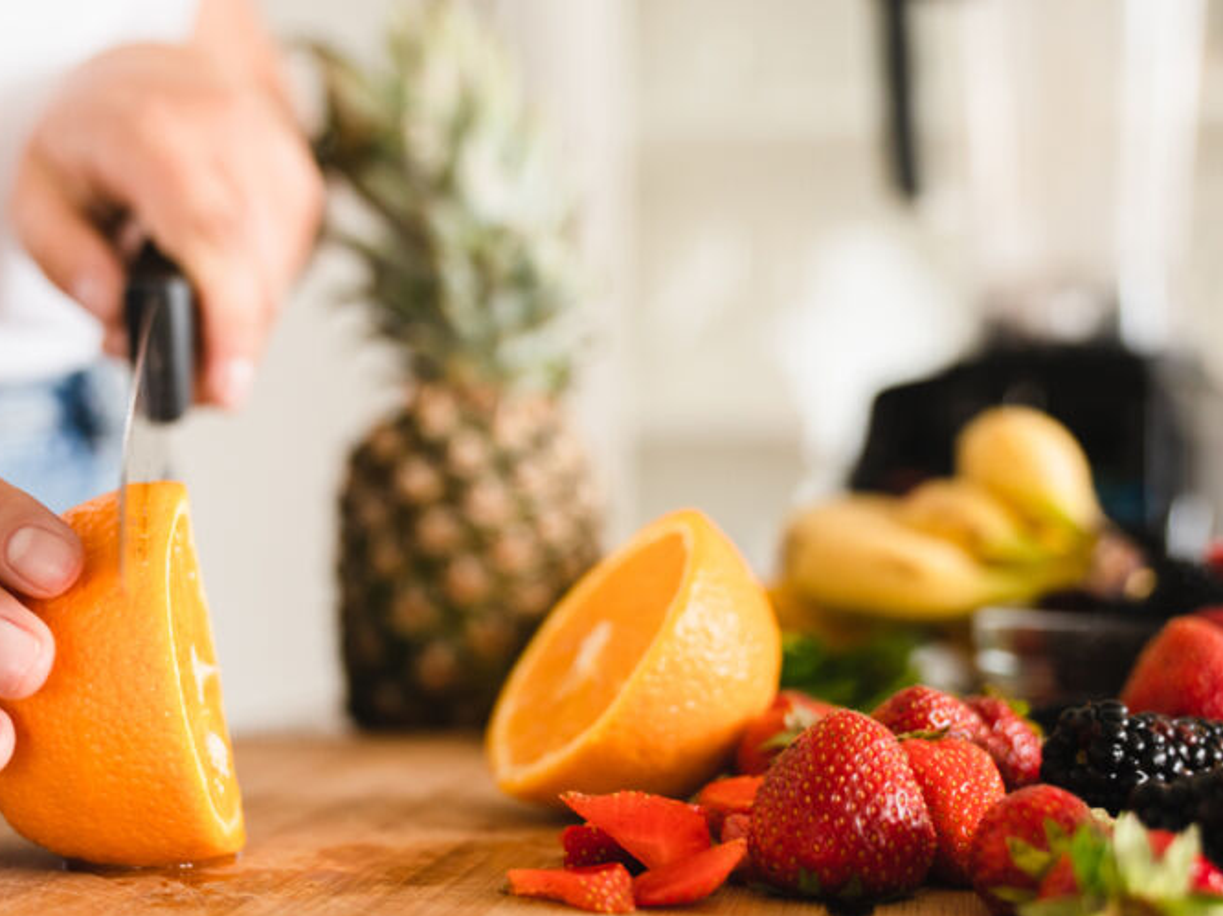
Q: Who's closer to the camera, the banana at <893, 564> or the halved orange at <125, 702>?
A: The halved orange
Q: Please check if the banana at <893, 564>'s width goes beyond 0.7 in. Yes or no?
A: Yes
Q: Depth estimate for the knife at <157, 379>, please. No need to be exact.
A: 19 in
